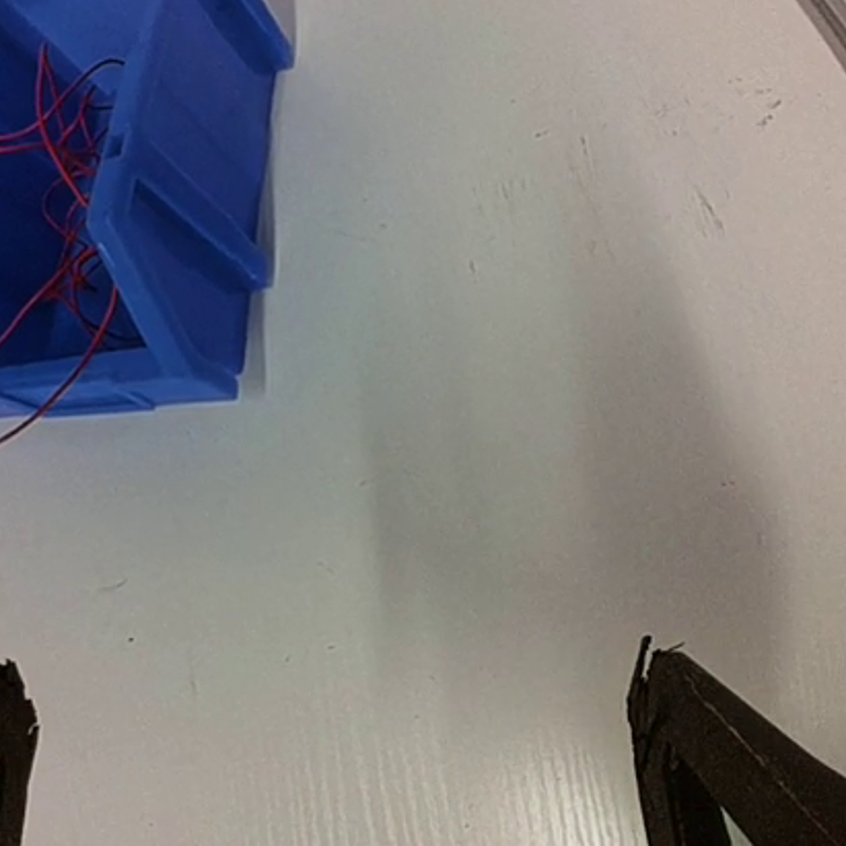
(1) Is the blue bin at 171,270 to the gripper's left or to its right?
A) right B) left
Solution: B
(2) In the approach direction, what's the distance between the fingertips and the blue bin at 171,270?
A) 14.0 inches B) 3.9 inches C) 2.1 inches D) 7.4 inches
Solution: D
